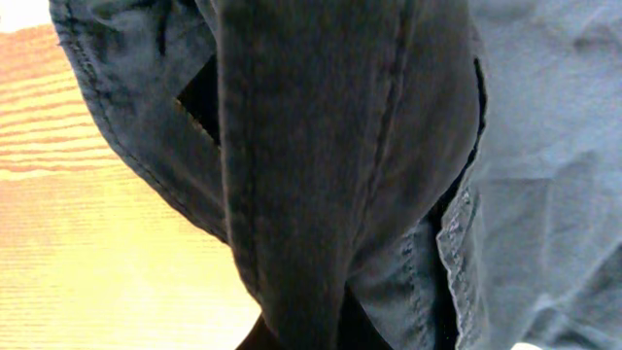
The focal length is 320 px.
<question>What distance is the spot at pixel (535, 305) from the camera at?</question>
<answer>225 millimetres</answer>
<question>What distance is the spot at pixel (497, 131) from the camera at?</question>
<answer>211 millimetres</answer>
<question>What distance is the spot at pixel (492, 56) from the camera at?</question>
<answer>202 millimetres</answer>
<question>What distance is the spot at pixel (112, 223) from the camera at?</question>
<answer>271 millimetres</answer>
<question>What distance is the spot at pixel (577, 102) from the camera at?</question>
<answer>202 millimetres</answer>
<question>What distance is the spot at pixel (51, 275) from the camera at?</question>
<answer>292 millimetres</answer>
